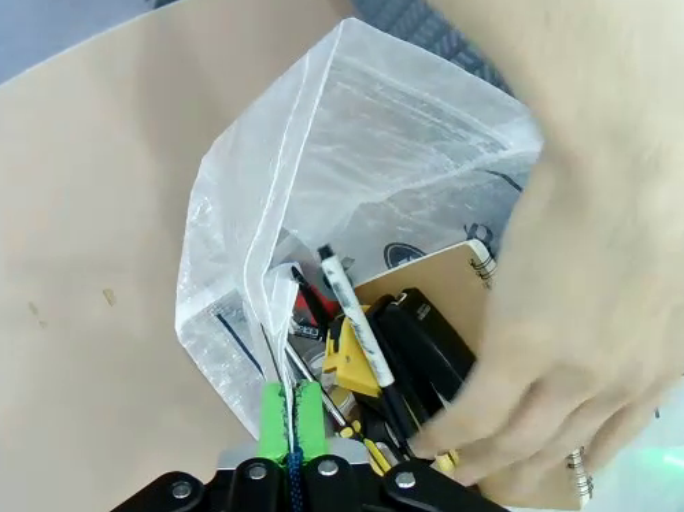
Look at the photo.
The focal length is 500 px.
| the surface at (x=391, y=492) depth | 9.5cm. |
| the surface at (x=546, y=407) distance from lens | 16.0cm. |
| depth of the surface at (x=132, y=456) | 33.1cm. |
